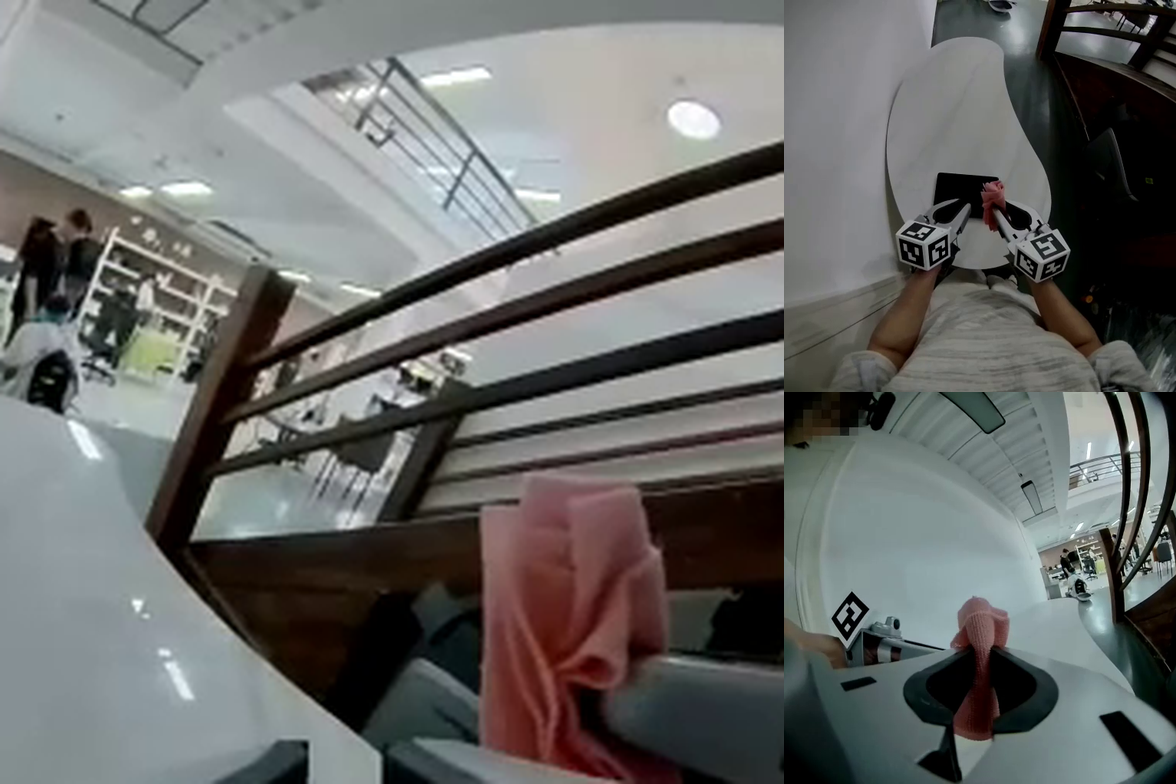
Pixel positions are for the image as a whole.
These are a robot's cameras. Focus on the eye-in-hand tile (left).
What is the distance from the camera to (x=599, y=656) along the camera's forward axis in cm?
11.6

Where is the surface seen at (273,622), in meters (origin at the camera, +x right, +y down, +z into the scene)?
(-0.383, 0.746, 1.519)

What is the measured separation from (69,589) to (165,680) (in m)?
0.144

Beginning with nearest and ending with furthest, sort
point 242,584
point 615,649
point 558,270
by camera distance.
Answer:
point 615,649 < point 242,584 < point 558,270

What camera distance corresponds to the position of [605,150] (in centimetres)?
464.3

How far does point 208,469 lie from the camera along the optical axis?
1854 millimetres

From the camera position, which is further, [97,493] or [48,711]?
[97,493]

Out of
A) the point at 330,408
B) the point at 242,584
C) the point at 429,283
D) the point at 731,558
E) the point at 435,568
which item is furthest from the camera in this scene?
the point at 330,408

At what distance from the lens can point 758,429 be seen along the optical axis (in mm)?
1939

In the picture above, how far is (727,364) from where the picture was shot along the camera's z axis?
84.83 inches

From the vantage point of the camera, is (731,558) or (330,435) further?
(330,435)

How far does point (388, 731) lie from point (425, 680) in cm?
17.4

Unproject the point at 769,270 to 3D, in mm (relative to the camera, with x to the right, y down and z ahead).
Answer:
(1788, -638, 2219)

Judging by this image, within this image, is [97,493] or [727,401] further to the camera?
[727,401]

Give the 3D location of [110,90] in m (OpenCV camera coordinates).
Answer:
(-2.107, -2.454, 3.505)

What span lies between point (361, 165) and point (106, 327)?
3327mm

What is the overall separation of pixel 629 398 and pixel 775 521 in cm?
163.3

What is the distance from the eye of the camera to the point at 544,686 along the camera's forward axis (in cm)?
11.7

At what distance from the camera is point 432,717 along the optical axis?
925mm

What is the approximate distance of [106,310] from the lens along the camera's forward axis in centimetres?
524.5

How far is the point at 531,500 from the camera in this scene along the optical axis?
136 mm

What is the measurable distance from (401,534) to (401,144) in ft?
14.504

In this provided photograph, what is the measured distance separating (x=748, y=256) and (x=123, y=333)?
5.778m
